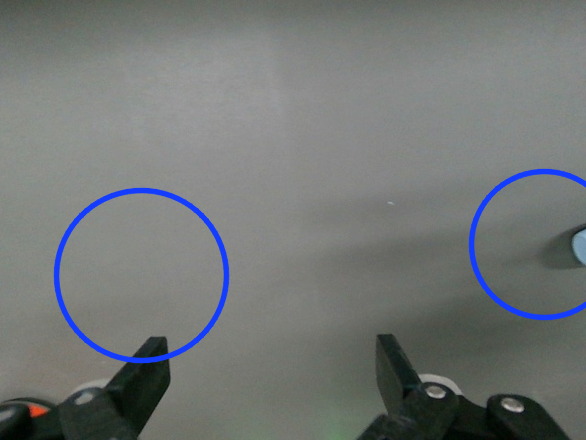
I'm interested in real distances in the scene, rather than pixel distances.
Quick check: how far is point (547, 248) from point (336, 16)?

475 mm

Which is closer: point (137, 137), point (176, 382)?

point (137, 137)

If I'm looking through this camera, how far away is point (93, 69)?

490 mm

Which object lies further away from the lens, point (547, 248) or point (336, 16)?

point (547, 248)

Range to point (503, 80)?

492 mm

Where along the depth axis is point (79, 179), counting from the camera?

529 mm

